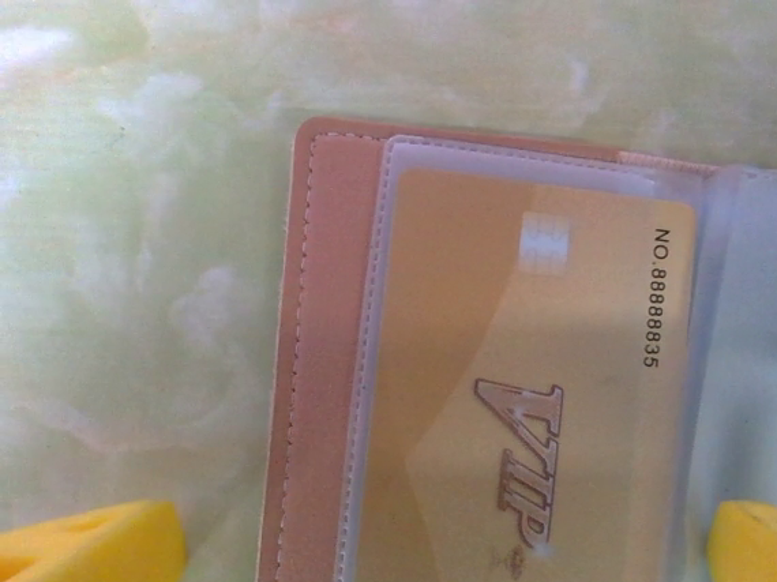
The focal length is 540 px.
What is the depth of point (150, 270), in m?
0.098
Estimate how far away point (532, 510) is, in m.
0.095
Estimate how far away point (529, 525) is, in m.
0.094
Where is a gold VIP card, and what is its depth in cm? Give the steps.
Location: (520, 470)
Opposite edges: (371, 409), (674, 446)
Size in pixels = sqrt((674 - 371)^2 + (446 - 409)^2) = 305 px
Actual size ≈ 5.5 cm
Depth = focal length * actual size / size in pixels = 540 * 5.5 / 305 = 9.7 cm
